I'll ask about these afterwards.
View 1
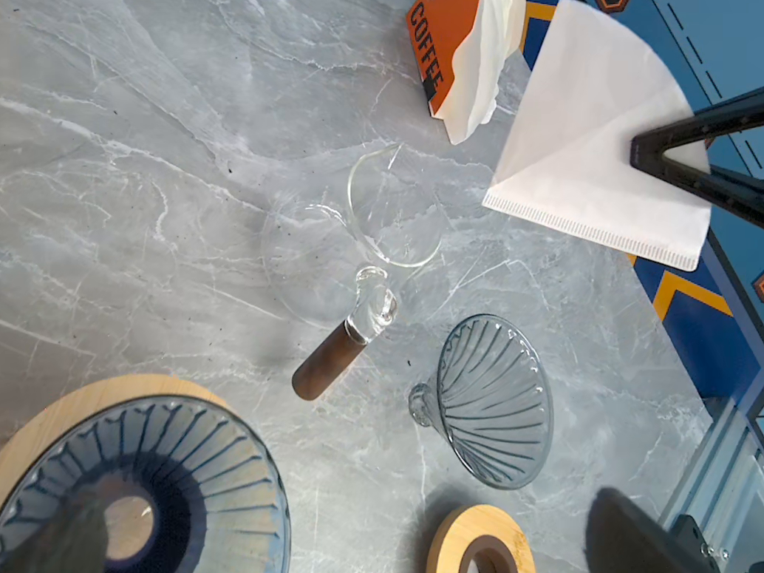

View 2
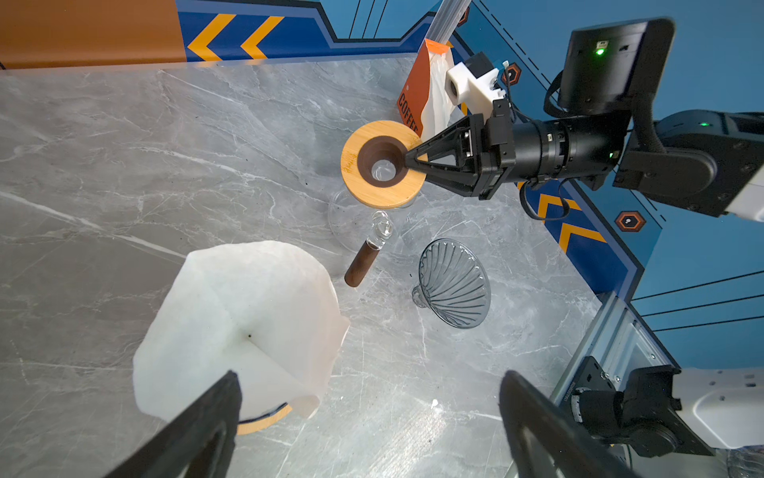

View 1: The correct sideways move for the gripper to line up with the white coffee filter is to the right.
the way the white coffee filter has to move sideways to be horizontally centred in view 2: right.
